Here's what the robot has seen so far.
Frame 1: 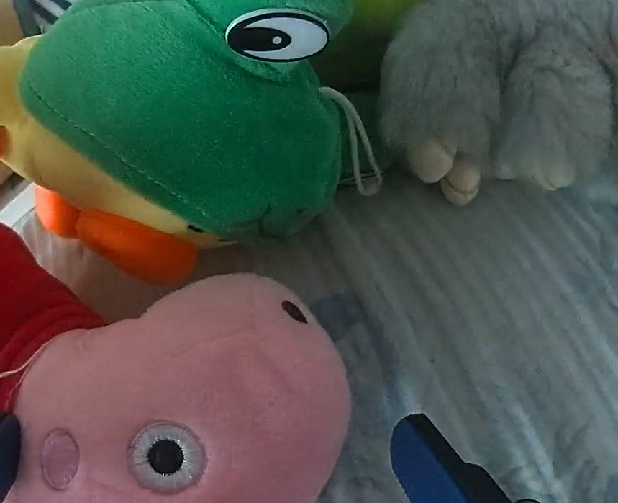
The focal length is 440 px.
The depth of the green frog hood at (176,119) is 4.0 in.
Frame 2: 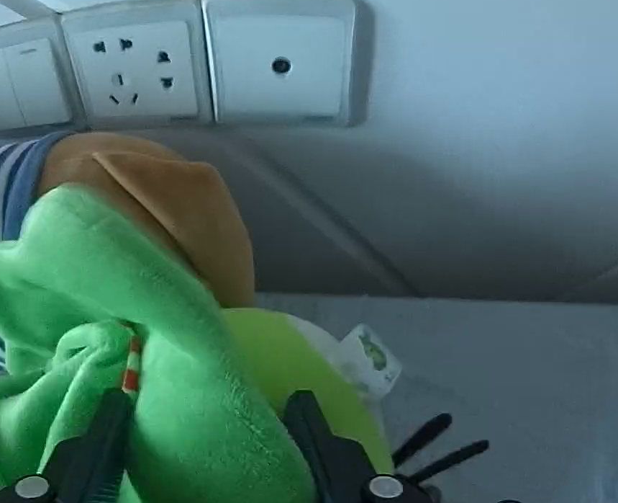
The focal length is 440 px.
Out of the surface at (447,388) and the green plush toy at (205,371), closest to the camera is the green plush toy at (205,371).
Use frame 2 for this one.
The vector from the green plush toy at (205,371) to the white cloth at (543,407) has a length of 9.8 in.
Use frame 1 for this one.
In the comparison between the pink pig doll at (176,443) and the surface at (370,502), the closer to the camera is the pink pig doll at (176,443).
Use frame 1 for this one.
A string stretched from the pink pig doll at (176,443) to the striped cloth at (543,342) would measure 4.8 in.
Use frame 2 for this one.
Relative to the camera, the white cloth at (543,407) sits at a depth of 9.8 in.
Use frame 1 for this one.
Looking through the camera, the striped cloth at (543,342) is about 5.3 in away.
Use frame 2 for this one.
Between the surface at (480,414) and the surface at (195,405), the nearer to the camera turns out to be the surface at (195,405).
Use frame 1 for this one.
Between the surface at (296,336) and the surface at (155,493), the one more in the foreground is the surface at (155,493).
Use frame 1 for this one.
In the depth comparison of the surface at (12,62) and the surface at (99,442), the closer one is the surface at (99,442).
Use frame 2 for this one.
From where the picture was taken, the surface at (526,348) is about 11.0 in away.
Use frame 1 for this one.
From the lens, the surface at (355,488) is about 4.9 in away.
